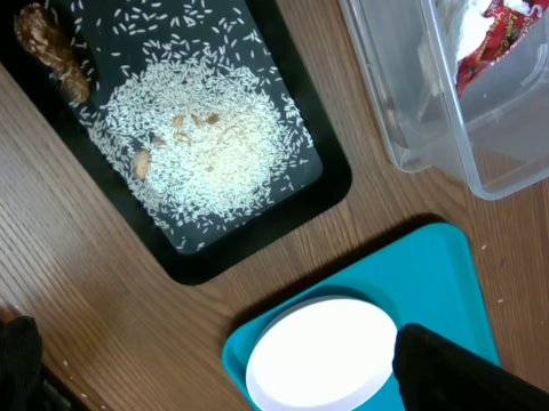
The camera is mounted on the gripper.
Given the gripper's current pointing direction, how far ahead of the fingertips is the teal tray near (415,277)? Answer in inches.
11.1
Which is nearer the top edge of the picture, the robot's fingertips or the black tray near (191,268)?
the black tray near (191,268)
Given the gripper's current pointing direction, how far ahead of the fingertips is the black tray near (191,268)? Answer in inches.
9.0
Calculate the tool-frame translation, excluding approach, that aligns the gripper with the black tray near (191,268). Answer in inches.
1.1 to the left and 5.6 down
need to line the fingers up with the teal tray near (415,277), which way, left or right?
right
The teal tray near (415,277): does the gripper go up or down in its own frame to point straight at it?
down
